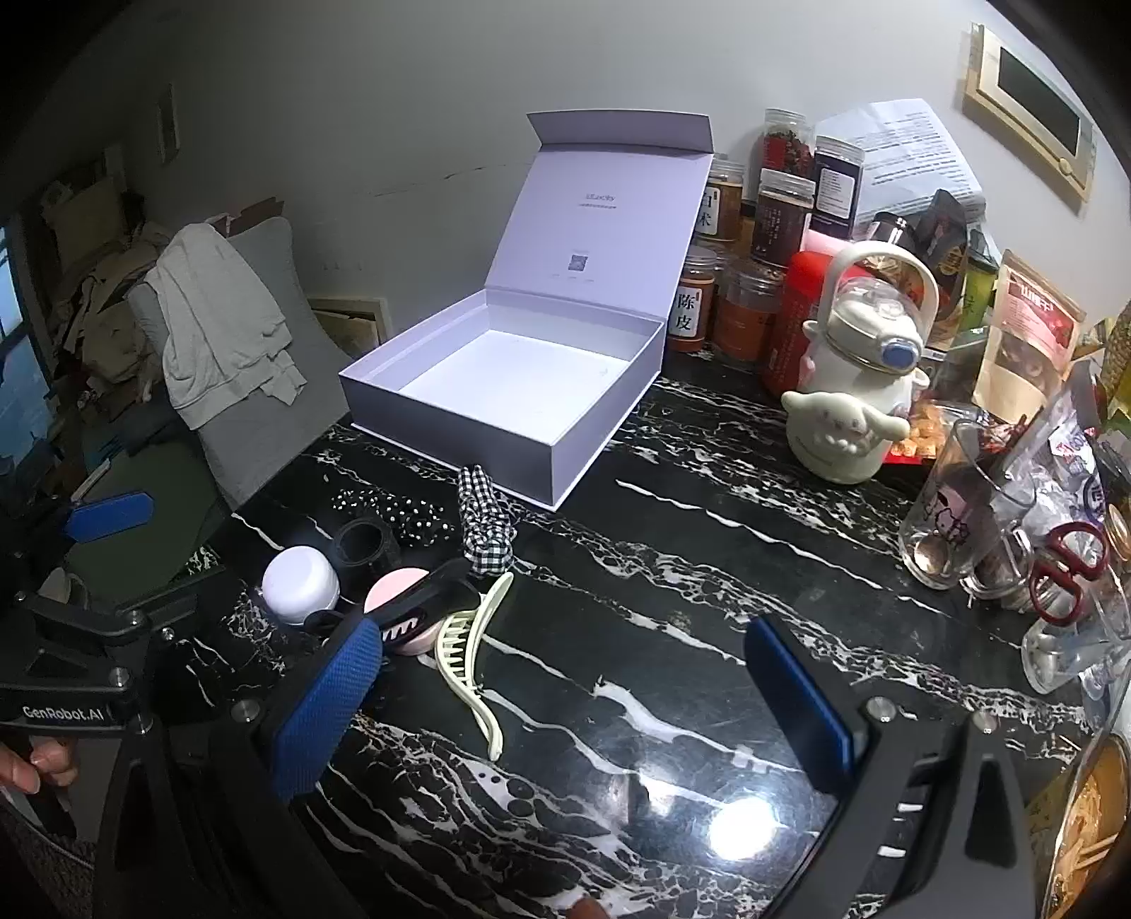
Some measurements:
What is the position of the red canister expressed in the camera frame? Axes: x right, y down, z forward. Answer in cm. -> 22.0, -18.6, 32.0
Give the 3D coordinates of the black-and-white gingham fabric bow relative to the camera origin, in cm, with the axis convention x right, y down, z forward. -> -4.4, 2.6, 26.0
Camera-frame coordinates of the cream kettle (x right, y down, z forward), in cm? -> 21.0, -7.8, 24.5
